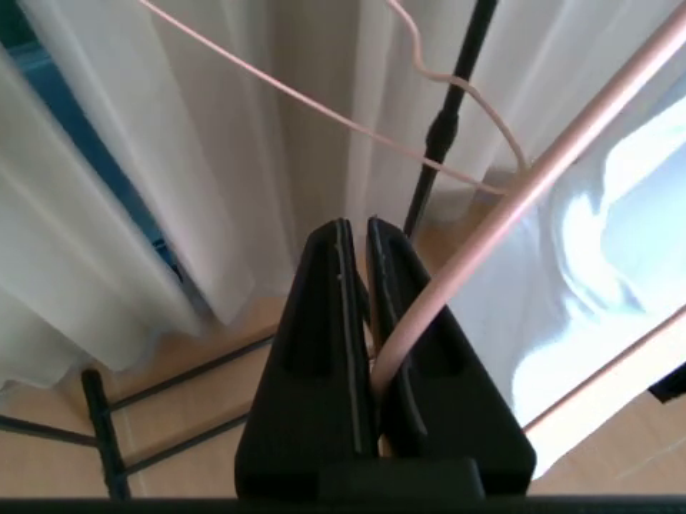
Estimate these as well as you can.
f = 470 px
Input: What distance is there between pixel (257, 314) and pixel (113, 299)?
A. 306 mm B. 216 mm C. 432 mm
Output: C.
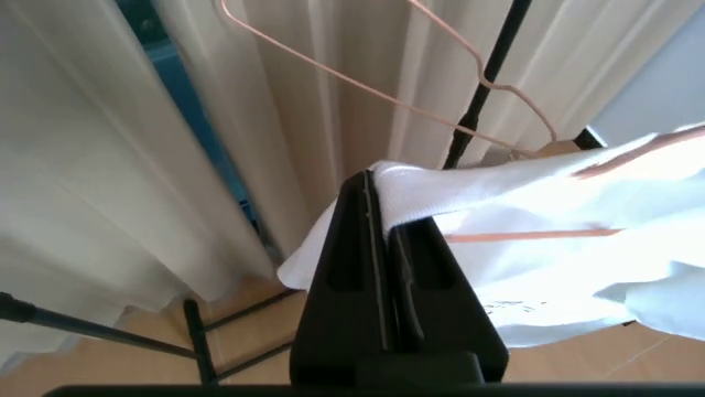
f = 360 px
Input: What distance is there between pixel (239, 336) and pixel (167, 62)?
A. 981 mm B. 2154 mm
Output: A.
